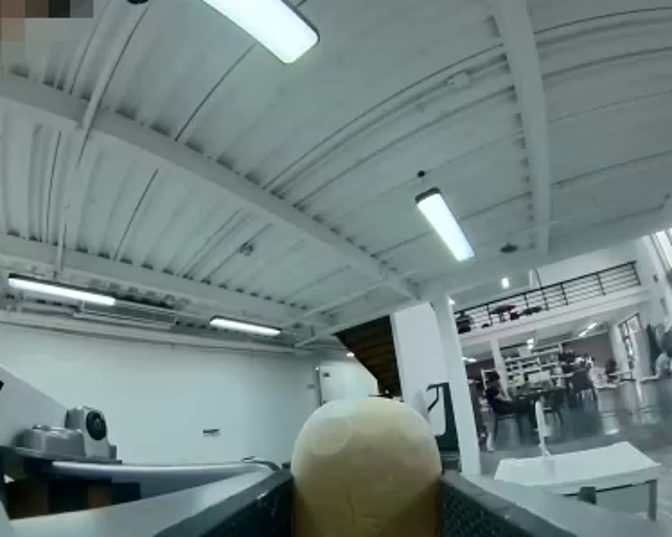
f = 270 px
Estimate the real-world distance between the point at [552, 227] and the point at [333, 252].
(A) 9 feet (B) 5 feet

A

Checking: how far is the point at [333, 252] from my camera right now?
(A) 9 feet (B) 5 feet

A

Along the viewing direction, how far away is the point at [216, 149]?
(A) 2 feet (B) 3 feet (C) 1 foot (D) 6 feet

D

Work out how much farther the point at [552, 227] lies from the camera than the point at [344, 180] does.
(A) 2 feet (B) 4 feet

A

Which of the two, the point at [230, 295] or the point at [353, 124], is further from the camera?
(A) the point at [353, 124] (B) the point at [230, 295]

B

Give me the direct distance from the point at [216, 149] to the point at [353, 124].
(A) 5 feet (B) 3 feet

B

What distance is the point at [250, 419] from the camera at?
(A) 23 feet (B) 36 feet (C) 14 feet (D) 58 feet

C

